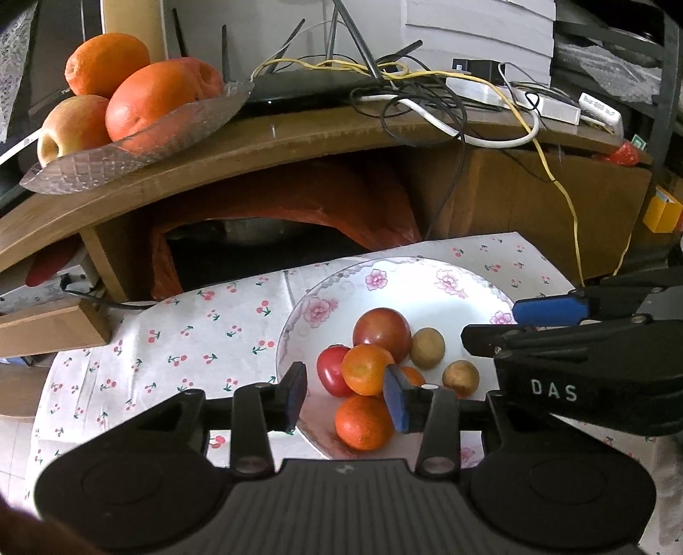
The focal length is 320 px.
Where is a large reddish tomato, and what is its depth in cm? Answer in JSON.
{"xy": [385, 328], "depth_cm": 20.6}
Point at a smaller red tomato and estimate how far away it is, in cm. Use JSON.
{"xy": [328, 365], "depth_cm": 20.5}
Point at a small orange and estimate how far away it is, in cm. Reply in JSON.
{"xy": [363, 426], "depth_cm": 17.1}
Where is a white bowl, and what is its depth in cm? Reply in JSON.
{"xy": [435, 293], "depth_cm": 26.5}
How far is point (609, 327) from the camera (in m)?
0.09
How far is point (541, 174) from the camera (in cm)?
31.6
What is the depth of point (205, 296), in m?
0.30
